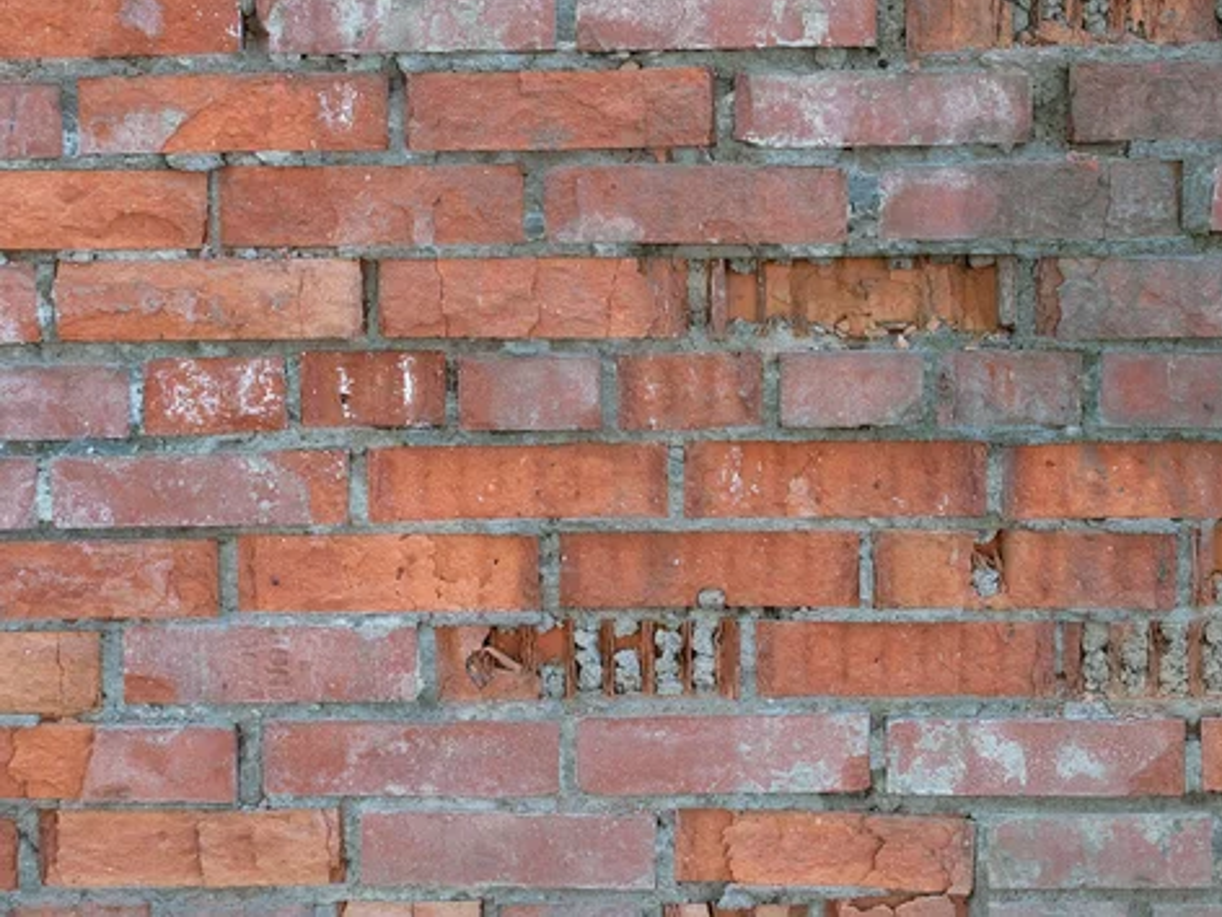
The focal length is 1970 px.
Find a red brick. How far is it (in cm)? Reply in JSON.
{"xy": [234, 112], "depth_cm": 160.8}
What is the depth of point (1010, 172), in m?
1.600
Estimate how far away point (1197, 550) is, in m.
1.626
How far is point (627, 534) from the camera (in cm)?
163.1
